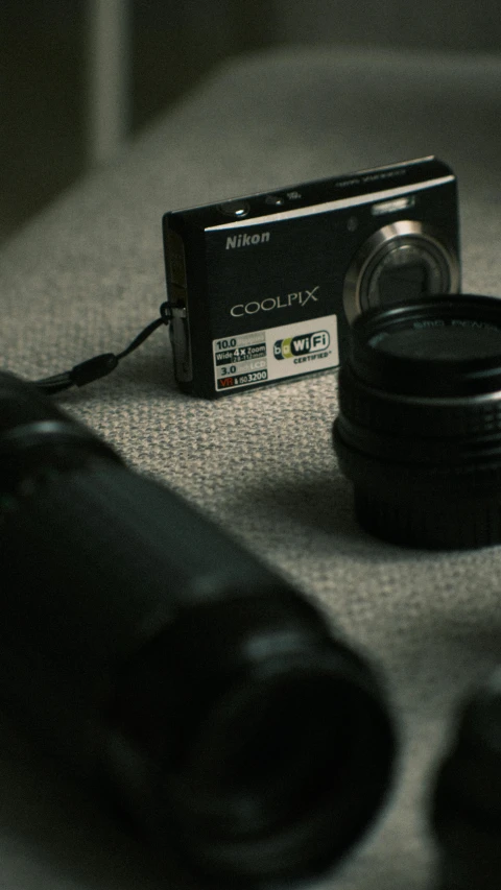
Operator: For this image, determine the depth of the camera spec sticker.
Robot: about 645 mm
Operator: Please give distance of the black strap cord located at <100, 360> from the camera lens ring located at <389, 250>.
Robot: about 105 mm
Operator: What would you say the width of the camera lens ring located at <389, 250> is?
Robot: about 37 mm
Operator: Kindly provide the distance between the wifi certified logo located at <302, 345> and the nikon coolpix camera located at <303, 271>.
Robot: about 26 mm
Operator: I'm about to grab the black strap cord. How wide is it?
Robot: about 7 mm
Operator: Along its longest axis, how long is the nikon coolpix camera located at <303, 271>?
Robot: about 105 mm
